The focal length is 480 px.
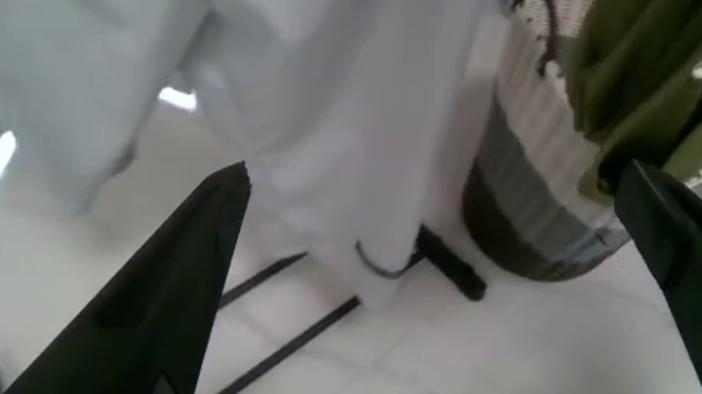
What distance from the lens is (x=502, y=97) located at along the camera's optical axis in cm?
74.4

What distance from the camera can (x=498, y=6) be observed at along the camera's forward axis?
1.500 m

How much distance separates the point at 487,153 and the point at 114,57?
1.977 ft

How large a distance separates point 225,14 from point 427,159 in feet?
0.662

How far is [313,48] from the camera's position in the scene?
15.27 inches

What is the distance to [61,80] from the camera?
1.527ft

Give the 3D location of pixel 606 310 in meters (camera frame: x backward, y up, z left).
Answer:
(-0.906, -0.225, -0.503)

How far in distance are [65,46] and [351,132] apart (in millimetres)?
259

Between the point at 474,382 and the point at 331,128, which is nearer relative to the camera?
the point at 331,128

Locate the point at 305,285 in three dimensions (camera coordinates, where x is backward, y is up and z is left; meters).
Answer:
(-0.909, -0.165, 0.082)

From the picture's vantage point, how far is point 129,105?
18.19 inches

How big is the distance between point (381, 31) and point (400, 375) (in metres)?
0.613

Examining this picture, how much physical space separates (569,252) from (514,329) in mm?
201

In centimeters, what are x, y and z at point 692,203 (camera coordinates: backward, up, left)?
(-17.7, -0.3, -13.5)

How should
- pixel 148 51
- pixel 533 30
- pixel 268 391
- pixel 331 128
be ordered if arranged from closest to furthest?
pixel 148 51, pixel 331 128, pixel 533 30, pixel 268 391

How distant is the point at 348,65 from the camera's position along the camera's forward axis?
1.366ft

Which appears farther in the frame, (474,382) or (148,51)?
(474,382)

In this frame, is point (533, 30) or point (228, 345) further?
point (228, 345)

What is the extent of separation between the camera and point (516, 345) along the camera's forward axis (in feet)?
2.791

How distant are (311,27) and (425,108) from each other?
0.363 feet

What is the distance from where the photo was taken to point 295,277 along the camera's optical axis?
3.011 ft

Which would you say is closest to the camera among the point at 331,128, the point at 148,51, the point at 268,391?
the point at 148,51

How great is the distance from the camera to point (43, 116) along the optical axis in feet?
1.687
